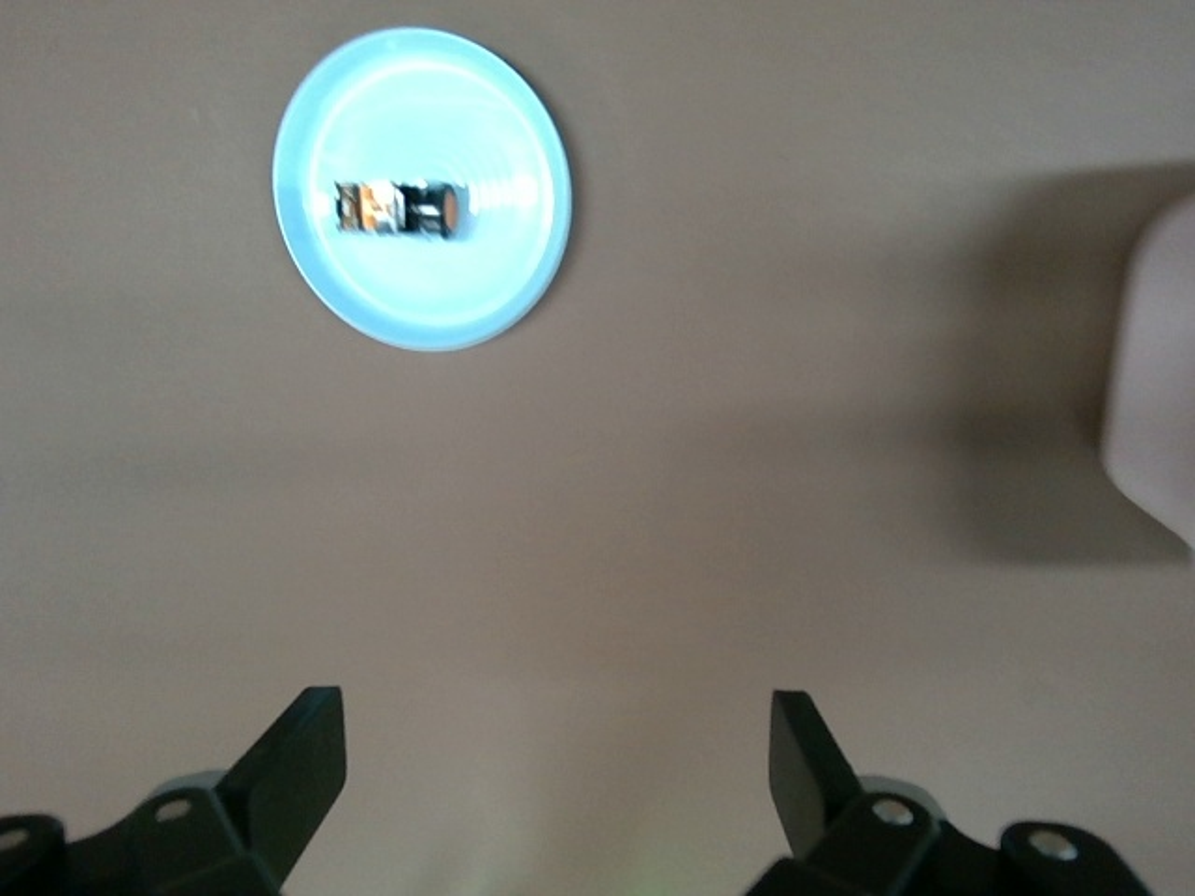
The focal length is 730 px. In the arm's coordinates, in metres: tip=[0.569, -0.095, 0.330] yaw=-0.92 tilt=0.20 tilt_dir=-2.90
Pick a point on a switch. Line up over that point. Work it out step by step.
Switch: at (394, 206)
Where the gripper would land: (628, 413)
Offset right in the image ≈ -0.134 m
Offset up in the image ≈ 0.134 m
Image right, in the arm's axes = (cos(yaw), sin(yaw)) = (cos(-0.92), sin(-0.92)) = (0.606, -0.796)
Image up, in the arm's axes = (-sin(yaw), cos(yaw)) = (0.796, 0.606)
Move = offset right × image right + offset up × image up = -0.134 × (0.606, -0.796) + 0.134 × (0.796, 0.606) = (0.025, 0.188) m
Goal = tip + move = (0.569, -0.095) + (0.025, 0.188) = (0.594, 0.093) m
Length of the move = √(0.025² + 0.188²) = 0.190 m
Lined up before moving (within 0.02 m)? 0.190 ≥ 0.02, so no
